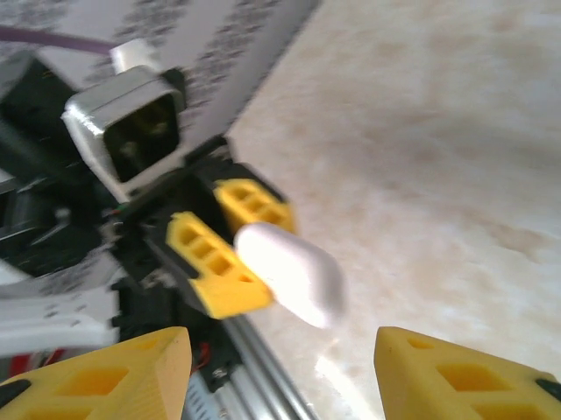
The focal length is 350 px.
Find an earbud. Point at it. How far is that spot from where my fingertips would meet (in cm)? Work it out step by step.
Where the fingertips would meet: at (283, 343), depth ≈ 9.3 cm
Earbud: at (302, 276), depth ≈ 14.6 cm
Ahead = object depth − fingertip depth = 14.6 − 9.3 = 5.3 cm
Right of the fingertips ≈ 0.9 cm
Down from the fingertips ≈ -0.9 cm
Distance = √(ahead² + right² + down²) = √(5.3² + 0.9² + (-0.9)²) = 5.5 cm
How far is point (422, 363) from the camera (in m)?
0.069
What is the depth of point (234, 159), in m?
0.234
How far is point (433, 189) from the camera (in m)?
0.396
